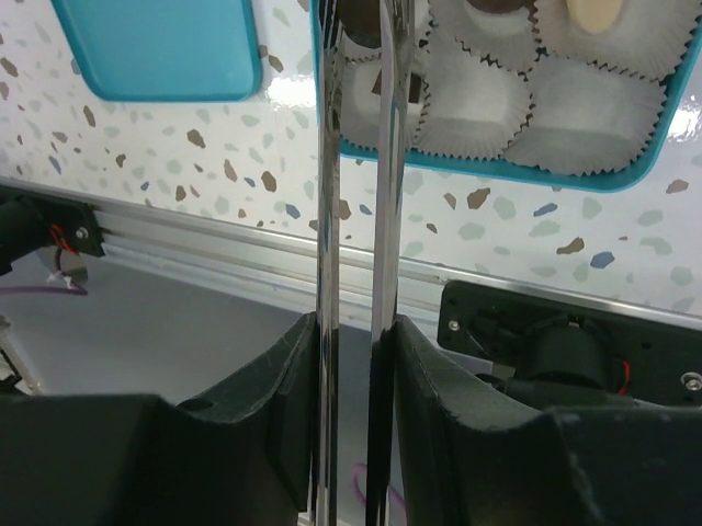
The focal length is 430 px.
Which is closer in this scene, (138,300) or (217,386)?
(217,386)

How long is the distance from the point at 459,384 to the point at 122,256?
0.530 m

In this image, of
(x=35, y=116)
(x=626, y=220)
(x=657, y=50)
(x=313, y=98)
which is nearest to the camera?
(x=657, y=50)

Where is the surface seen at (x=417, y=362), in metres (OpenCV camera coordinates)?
(0.013, 0.020, 0.096)

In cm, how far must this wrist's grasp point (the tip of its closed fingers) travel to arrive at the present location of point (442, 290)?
22.6

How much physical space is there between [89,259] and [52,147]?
14.5cm

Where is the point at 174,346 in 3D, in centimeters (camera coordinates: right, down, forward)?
(-25.0, 10.4, 58.1)

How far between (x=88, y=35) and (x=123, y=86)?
45mm

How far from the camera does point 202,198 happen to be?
41.7 centimetres

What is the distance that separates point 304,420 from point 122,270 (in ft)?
1.718

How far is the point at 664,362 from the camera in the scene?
0.313 m

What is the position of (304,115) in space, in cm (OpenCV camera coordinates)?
(-4.2, -11.7, 32.7)

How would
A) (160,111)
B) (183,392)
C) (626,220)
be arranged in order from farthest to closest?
(183,392), (160,111), (626,220)

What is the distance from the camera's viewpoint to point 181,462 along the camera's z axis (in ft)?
0.125

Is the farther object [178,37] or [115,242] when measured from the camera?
[115,242]

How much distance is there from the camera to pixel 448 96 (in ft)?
0.885

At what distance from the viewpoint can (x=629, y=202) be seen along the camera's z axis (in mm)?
272

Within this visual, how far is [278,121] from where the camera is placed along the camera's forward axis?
33.8cm

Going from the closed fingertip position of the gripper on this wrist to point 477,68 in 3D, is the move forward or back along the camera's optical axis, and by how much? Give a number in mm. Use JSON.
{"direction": "forward", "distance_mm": 107}

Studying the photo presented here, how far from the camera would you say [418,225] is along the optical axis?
0.340 meters

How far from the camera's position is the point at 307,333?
117mm

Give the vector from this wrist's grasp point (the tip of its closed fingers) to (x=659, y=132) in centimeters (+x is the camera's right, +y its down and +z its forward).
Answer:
(15.1, -8.6, 6.3)

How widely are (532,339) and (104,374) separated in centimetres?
69.3

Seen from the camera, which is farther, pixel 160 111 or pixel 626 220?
pixel 160 111

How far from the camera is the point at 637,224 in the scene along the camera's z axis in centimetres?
27.7

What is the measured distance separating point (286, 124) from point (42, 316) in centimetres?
61.5

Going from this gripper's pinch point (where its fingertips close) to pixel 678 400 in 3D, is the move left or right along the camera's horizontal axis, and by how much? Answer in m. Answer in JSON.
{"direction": "right", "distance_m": 0.026}
